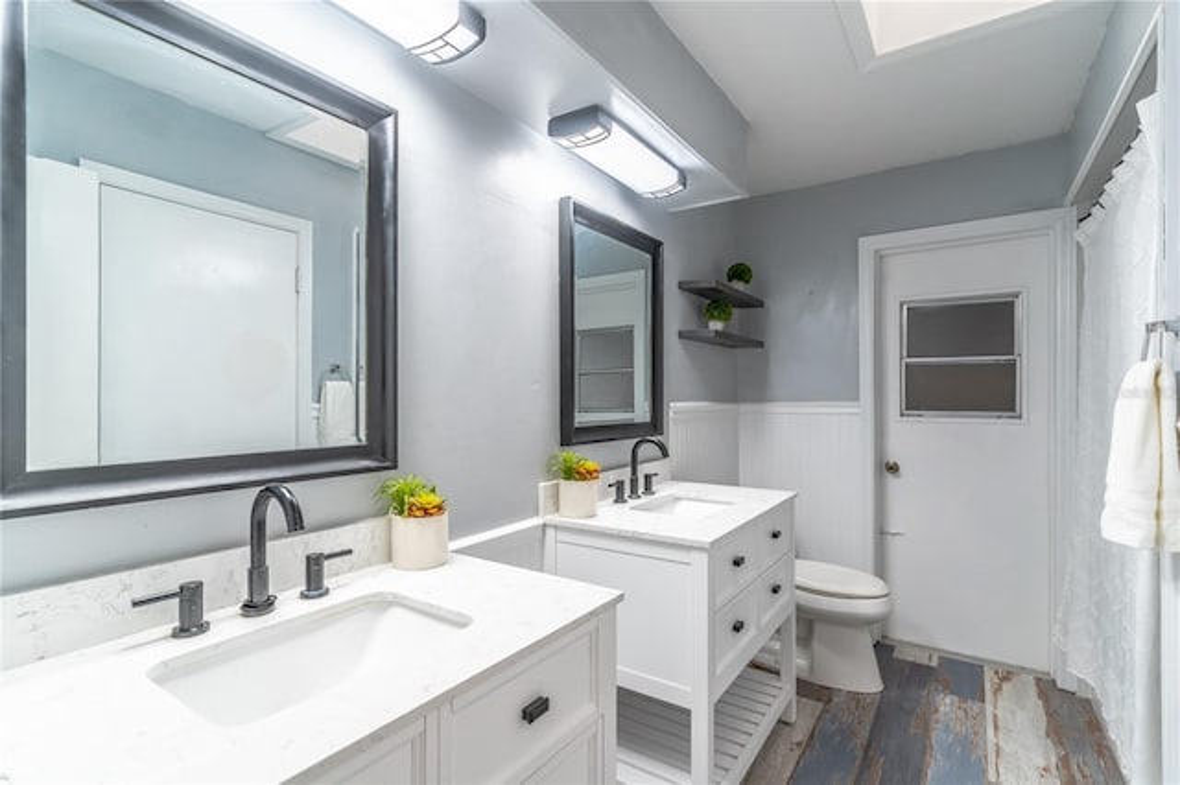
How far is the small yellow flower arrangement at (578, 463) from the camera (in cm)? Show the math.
Edge pixels: (549, 463), (601, 470)
Actual size ≈ 16.8 cm
Size in the image = √((601 - 549)² + (470 - 463)²) = 52 px
Focal length ≈ 570 px
Distance = focal length · actual size / size in the image = 570 · 16.8 / 52 = 184.2 cm
